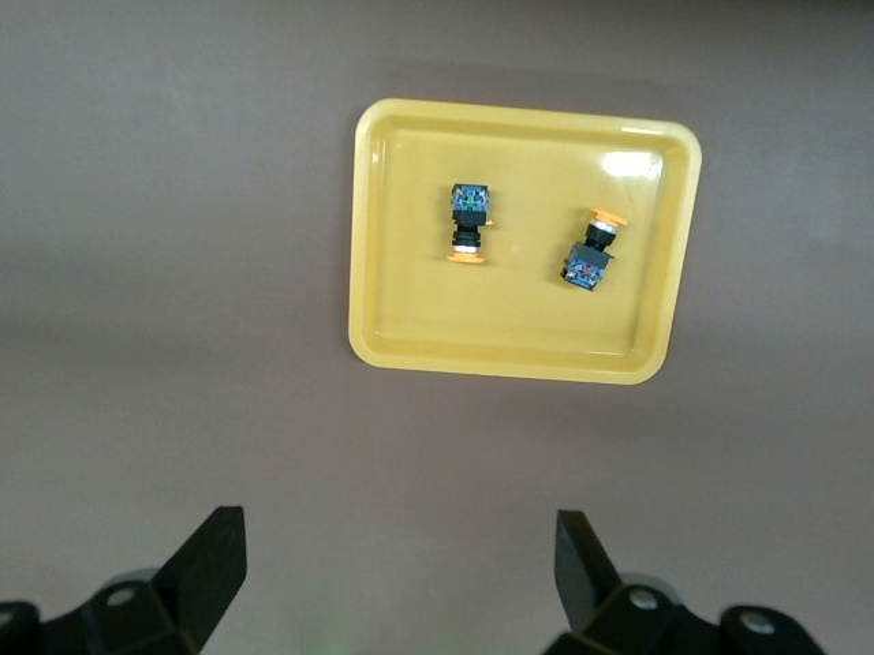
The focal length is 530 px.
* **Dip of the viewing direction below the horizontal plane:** 77 deg
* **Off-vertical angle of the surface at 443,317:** 90 deg
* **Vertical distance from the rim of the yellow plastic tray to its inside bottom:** 2.4 centimeters
